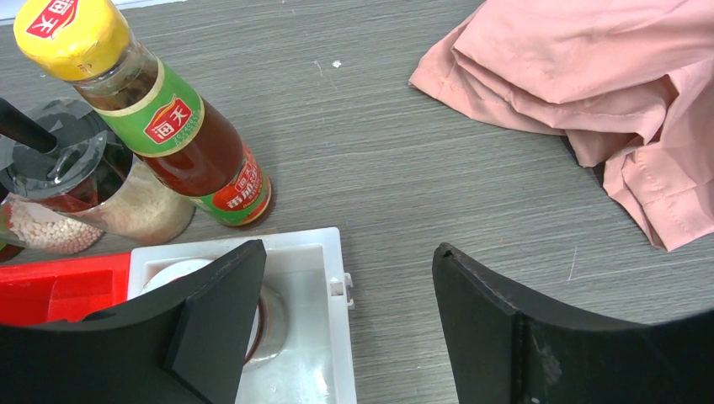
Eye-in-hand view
Could you tell me how far to the left or right the jar at x=269, y=332 is from the fingers?
(1) left 50 millimeters
(2) right 50 millimeters
1
the depth at the jar at x=269, y=332?
(1) 230 millimeters
(2) 108 millimeters
1
